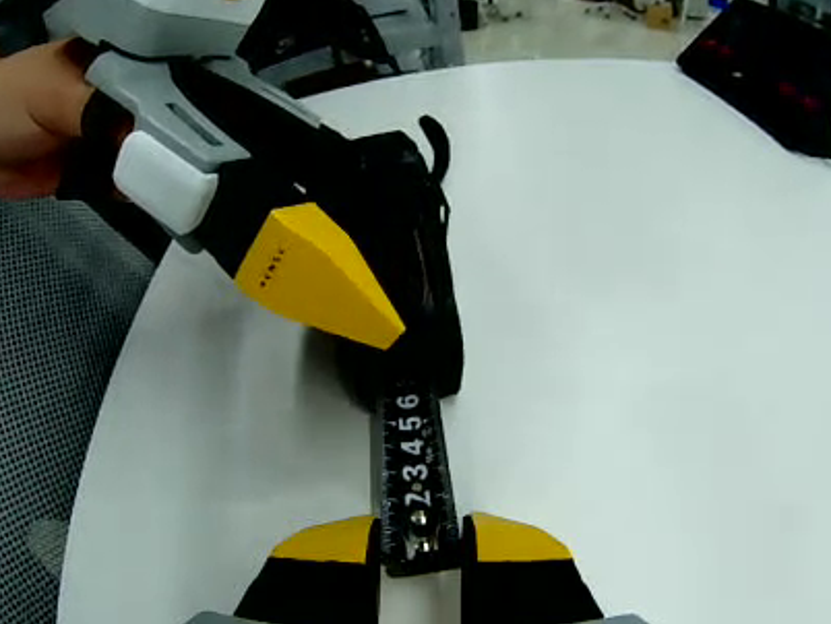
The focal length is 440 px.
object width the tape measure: 2.2cm
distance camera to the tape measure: 12.0cm
